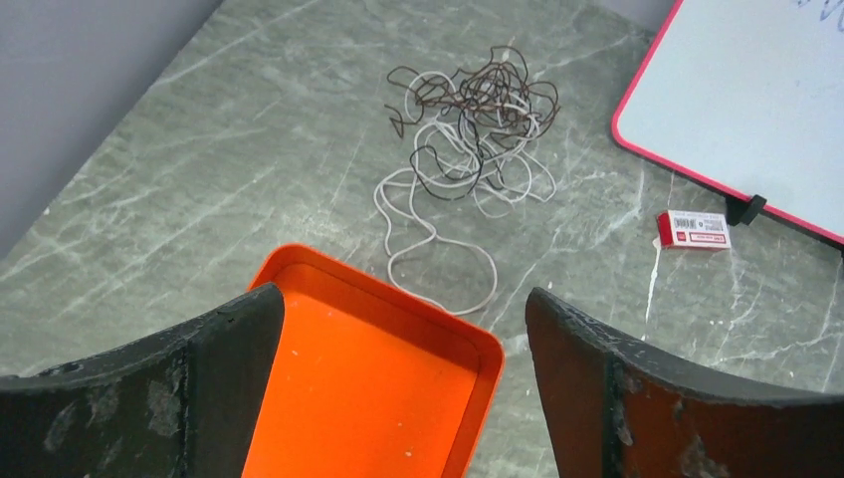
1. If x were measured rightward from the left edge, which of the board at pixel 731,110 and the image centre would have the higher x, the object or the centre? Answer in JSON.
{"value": "the object"}
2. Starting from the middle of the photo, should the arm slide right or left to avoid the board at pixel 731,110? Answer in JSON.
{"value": "left"}
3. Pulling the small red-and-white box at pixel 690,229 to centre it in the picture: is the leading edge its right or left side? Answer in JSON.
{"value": "left"}
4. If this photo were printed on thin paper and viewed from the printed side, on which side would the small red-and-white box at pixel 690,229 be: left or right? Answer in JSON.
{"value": "right"}
